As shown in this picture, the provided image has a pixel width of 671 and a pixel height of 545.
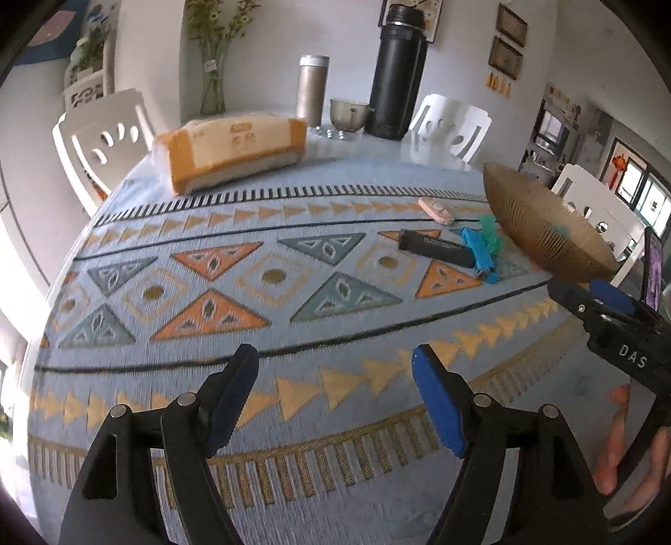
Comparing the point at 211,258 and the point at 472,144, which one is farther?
the point at 472,144

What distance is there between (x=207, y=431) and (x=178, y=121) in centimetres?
88.1

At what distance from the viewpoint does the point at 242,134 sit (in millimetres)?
266

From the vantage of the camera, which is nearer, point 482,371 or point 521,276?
point 482,371

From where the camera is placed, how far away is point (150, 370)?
0.405 feet

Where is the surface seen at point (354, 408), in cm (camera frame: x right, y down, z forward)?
(1.2, 7.2, 13.1)

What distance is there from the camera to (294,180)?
318 mm

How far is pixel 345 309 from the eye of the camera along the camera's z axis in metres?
0.18

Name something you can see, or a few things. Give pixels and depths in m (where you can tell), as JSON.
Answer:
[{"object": "glass bowl", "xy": [347, 113]}, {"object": "tall black thermos", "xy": [396, 71], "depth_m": 0.443}, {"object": "silver tumbler", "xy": [313, 90], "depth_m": 0.477}, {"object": "tissue pack", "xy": [235, 151], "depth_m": 0.269}]

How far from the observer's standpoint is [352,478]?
0.335 feet

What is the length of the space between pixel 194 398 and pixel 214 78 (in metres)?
0.96

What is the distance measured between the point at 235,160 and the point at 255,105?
707 mm

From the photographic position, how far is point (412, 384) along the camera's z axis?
0.14 metres

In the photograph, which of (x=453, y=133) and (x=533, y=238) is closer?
(x=533, y=238)

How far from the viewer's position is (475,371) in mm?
154

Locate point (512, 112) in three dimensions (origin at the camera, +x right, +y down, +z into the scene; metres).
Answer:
(1.045, -0.972, 0.987)

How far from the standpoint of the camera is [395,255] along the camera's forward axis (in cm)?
23.2

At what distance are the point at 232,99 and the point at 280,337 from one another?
3.070 feet
